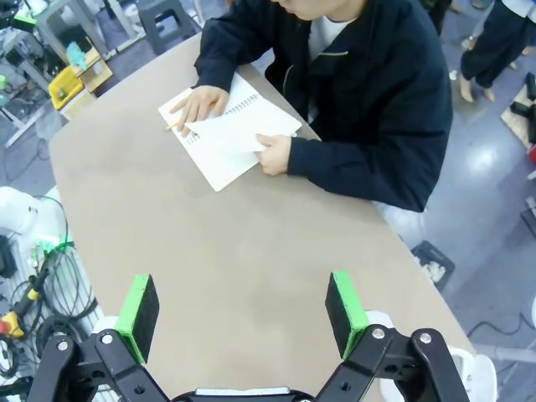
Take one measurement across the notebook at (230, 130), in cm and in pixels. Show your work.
Real size ≈ 21.6 cm
Edge pixels: (192, 159), (269, 101)
Apparent size = √((269 − 192)² + (159 − 101)²) = 96 px
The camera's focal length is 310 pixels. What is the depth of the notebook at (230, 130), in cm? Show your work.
Depth = focal length × real size / apparent size = 310 × 21.6 / 96 = 69.8 cm
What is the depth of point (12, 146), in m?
1.873
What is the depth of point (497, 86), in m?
1.621
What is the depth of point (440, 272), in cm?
127.6
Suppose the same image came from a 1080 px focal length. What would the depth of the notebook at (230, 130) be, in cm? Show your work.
Depth = focal length × real size / apparent size = 1080 × 21.6 / 96 = 243.0 cm
